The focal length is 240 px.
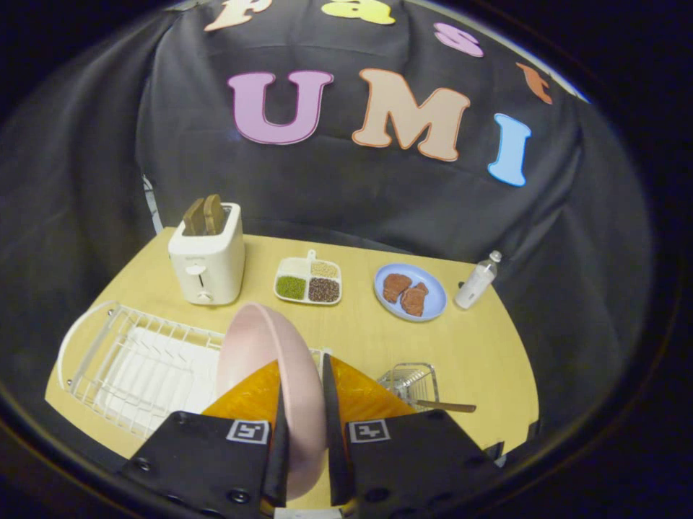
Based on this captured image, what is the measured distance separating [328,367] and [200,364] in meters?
0.33

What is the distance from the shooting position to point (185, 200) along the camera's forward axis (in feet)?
2.30

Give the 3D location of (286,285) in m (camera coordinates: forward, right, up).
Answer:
(0.526, -0.137, -0.067)

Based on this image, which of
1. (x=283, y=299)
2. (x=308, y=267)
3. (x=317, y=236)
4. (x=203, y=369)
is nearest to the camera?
(x=203, y=369)

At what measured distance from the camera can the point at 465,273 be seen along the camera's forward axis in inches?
30.18

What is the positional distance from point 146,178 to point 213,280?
2.003 feet

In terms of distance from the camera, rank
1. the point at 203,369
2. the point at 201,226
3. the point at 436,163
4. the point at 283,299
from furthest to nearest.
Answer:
1. the point at 436,163
2. the point at 283,299
3. the point at 201,226
4. the point at 203,369

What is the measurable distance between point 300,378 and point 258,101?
0.78m

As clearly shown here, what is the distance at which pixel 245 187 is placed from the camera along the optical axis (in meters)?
0.72

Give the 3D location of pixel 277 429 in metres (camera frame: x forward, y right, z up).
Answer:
(0.062, -0.022, -0.072)

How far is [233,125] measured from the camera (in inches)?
21.91

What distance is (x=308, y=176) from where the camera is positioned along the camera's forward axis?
2.347ft

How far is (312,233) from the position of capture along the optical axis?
0.85m

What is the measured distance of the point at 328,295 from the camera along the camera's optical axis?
52.4cm

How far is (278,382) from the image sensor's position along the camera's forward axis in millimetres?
101

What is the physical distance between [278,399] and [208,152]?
81.9cm

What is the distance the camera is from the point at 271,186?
28.61 inches

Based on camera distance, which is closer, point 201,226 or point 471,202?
point 201,226

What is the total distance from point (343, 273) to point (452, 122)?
0.66 m

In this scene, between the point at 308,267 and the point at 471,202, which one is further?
the point at 471,202

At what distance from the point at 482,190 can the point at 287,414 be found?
88.1cm

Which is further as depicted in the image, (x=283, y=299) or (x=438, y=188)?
(x=438, y=188)

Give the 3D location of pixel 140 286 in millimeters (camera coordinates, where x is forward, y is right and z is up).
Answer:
(408, -495, -71)
